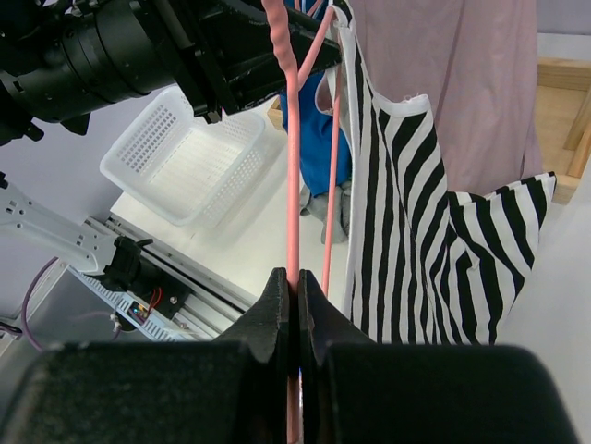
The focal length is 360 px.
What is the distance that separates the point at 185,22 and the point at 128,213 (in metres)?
0.756

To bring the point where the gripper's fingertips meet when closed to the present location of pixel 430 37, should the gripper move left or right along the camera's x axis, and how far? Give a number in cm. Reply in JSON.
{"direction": "right", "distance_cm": 16.5}

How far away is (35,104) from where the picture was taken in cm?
22.8

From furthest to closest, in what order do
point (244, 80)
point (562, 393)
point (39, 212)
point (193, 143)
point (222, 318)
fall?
1. point (193, 143)
2. point (222, 318)
3. point (39, 212)
4. point (562, 393)
5. point (244, 80)

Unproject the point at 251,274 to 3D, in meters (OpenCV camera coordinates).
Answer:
(-0.088, 0.089, 0.671)

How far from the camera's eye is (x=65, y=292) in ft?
2.674

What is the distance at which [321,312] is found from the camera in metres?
0.094

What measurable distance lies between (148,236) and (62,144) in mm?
281

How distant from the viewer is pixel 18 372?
0.758 m

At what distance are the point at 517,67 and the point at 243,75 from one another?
1.384ft

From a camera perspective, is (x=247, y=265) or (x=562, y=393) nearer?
(x=562, y=393)

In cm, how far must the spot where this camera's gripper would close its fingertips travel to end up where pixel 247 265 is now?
54.5

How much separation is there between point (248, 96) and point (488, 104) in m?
0.410

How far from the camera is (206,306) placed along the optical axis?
2.212 ft

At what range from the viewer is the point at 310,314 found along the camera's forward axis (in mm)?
92

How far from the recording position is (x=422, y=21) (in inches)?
16.75

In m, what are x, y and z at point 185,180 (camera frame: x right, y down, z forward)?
(-0.265, -0.105, 0.839)

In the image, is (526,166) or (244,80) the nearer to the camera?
(244,80)

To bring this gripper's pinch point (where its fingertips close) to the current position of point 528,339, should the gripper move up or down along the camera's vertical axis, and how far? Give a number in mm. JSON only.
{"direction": "down", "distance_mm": 133}

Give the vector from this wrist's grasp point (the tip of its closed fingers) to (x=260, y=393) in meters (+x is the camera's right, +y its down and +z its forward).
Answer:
(-0.004, 0.004, -0.099)

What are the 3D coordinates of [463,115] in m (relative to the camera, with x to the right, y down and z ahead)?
(0.241, -0.163, 0.529)

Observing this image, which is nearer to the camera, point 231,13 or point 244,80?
point 231,13

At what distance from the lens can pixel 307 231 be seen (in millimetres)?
669

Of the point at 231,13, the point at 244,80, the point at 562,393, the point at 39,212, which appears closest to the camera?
the point at 231,13

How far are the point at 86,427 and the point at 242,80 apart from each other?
23.5cm

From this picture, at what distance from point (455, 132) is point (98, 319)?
764 mm

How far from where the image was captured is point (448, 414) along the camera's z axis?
0.030 m
